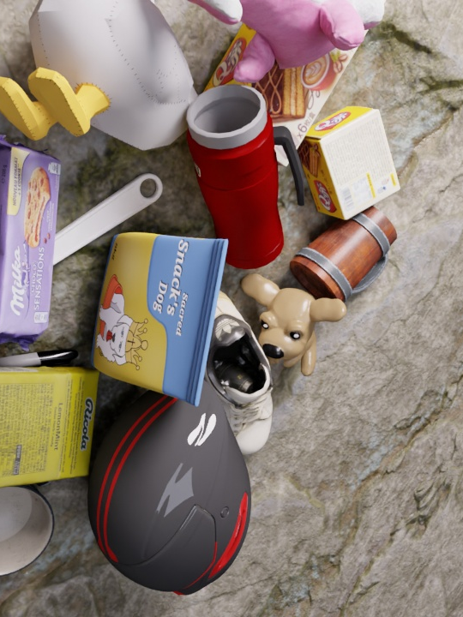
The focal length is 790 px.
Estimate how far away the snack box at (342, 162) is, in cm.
92.0
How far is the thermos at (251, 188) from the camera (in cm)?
82.1
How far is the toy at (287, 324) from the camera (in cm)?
95.1
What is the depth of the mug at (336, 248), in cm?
96.2
